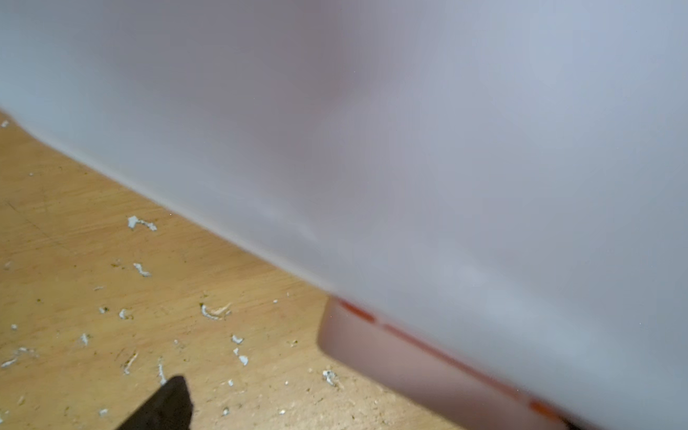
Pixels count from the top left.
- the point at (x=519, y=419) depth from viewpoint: 6.3 cm.
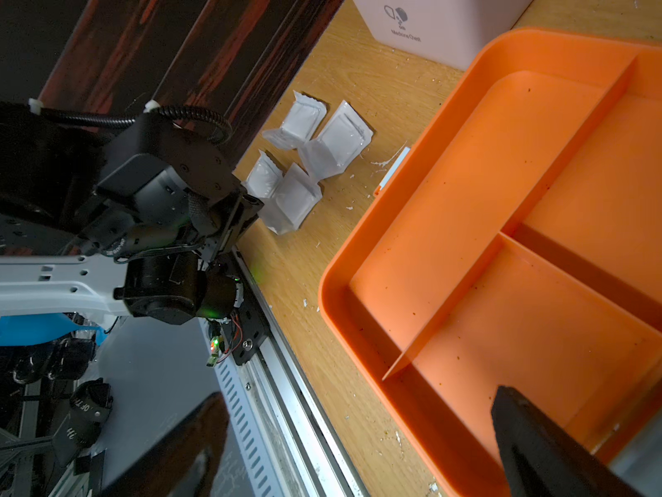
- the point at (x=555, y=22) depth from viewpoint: 27.3 cm.
